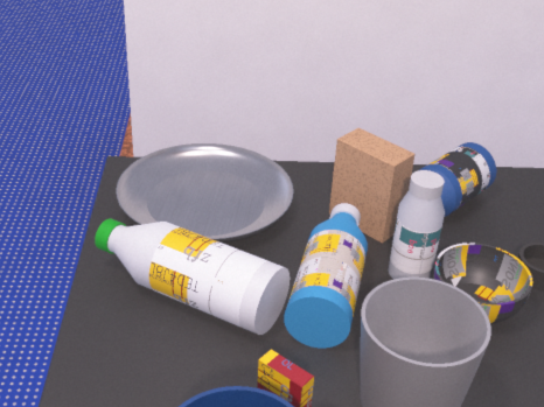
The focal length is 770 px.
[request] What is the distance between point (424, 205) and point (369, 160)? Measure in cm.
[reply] 9.0 cm
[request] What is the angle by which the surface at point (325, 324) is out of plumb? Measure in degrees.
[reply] 0°
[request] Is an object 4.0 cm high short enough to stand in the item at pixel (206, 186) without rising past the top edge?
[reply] No
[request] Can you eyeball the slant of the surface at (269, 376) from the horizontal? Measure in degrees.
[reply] 90°
